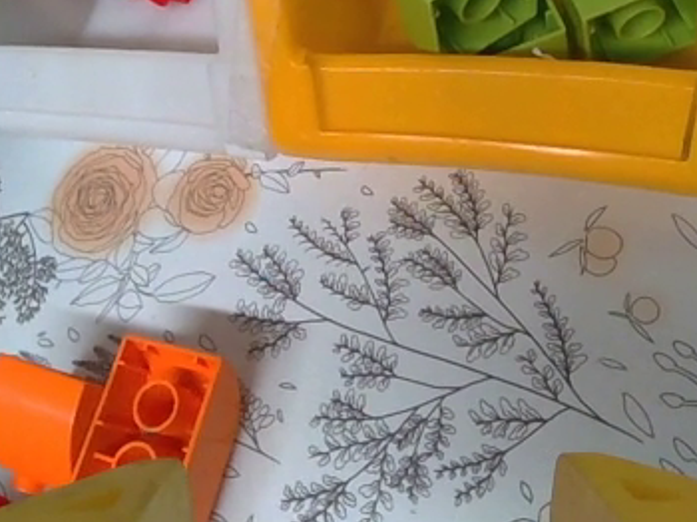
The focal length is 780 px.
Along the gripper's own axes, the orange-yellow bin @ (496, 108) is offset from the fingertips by 3 cm right, 1 cm up and 10 cm forward.
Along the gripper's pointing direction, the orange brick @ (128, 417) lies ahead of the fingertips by 9 cm.
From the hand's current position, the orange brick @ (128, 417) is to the left.
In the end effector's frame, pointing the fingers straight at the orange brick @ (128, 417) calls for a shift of 6 cm left and 7 cm down.
